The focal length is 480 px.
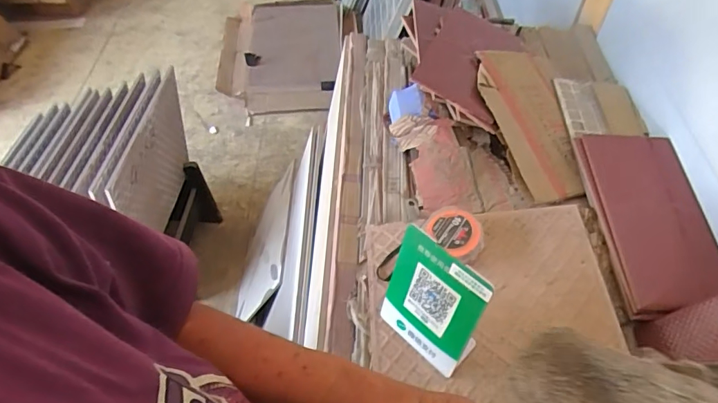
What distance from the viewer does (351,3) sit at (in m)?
2.61

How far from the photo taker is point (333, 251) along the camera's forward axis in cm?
70.8

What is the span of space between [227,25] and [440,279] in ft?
8.23

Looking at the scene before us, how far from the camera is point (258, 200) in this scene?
183.6 centimetres

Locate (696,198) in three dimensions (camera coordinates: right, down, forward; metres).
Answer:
(0.462, -0.005, 0.636)

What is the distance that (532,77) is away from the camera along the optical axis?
818mm

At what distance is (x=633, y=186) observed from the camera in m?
0.67

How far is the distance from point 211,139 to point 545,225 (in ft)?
5.44

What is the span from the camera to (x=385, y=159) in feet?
2.65

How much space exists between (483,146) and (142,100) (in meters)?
0.96

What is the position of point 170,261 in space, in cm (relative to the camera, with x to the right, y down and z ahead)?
(-14.0, 4.5, 36.3)

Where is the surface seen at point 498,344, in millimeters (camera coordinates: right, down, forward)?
(169, 174, 576)

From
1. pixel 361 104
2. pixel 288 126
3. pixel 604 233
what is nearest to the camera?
pixel 604 233

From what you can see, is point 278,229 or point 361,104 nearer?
point 361,104

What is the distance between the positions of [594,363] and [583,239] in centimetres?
51.5

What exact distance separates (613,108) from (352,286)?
54.5 cm

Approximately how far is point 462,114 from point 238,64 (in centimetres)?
188.0

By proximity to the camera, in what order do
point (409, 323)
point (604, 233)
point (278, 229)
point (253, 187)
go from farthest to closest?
point (253, 187) > point (278, 229) > point (604, 233) > point (409, 323)

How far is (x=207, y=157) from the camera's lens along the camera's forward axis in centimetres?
196.5

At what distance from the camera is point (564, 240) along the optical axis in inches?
25.53

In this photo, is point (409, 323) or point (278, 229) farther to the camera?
point (278, 229)

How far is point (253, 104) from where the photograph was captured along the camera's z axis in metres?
2.27

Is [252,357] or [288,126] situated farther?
[288,126]
